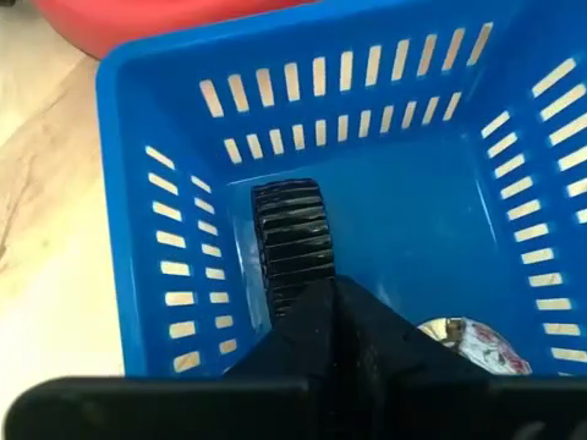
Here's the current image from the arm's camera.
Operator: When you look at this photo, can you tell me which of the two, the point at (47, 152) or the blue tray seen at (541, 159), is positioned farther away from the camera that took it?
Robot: point at (47, 152)
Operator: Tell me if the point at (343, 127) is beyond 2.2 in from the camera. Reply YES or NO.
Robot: YES
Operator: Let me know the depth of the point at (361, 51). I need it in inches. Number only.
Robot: 3.8
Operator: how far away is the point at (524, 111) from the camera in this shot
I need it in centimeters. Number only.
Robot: 10.7
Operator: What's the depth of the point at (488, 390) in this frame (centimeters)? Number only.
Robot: 3.5
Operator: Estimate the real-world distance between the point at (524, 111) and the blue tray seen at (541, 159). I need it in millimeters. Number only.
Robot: 14
